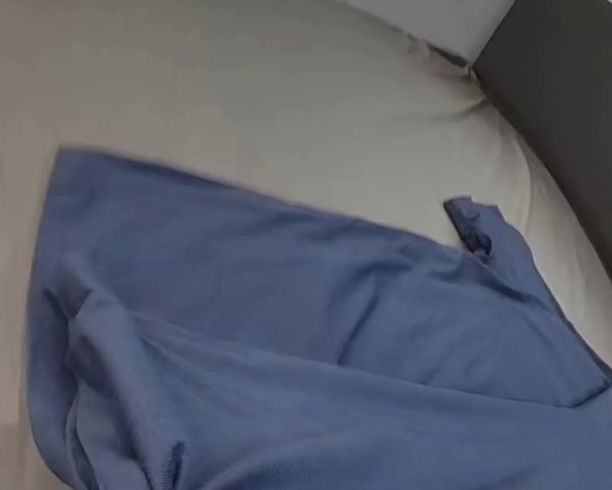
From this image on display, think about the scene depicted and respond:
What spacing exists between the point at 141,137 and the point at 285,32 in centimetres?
51.9

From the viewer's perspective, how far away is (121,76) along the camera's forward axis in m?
0.459

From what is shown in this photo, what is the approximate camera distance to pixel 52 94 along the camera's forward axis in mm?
384

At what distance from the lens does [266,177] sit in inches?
17.69

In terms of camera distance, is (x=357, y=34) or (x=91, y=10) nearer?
(x=91, y=10)

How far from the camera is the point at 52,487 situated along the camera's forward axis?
0.573ft

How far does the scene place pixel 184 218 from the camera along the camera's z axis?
1.080 feet

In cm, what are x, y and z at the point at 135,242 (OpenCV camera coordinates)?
(-11.5, -0.4, 28.9)

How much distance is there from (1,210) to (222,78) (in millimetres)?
363

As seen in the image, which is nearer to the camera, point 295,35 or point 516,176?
point 295,35

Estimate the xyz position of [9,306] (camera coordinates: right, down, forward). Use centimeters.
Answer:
(-17.7, 3.4, 22.8)

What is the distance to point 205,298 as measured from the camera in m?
0.281

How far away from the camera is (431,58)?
128.7 centimetres

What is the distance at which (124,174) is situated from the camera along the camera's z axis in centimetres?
33.8

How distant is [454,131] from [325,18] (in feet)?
1.340

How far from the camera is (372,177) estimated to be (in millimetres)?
566

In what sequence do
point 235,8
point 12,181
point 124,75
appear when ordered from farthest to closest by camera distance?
point 235,8 > point 124,75 > point 12,181

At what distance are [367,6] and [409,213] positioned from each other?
1.048 meters

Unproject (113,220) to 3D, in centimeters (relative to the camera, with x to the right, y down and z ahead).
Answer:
(-13.3, -1.9, 29.5)

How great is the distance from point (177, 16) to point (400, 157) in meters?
0.402

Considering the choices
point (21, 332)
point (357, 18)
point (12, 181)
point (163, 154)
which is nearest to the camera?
point (21, 332)

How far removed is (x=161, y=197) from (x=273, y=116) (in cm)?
25.4

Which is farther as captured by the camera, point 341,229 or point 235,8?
point 235,8
